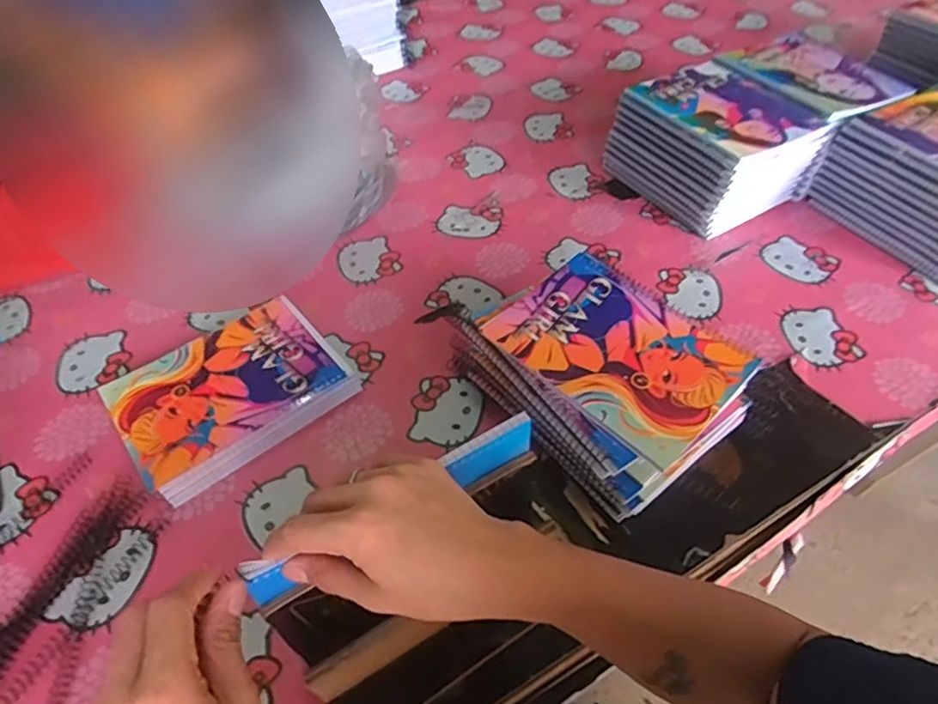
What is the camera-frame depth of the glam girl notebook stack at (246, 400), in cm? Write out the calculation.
Edges: (129, 456), (325, 339)
Physical size parallel to the image plane ≈ 22.4 cm
Size in the image = sqrt((325 - 129)^2 + (456 - 339)^2) = 228 px
Focal length ≈ 590 px
Depth = focal length * physical size / size in the image = 590 * 22.4 / 228 = 58.0 cm
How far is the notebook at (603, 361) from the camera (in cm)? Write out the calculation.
Edges: (538, 286), (713, 418)
Physical size parallel to the image plane ≈ 19.1 cm
Size in the image = sqrt((713 - 538)^2 + (418 - 286)^2) = 219 px
Depth = focal length * physical size / size in the image = 590 * 19.1 / 219 = 51.5 cm
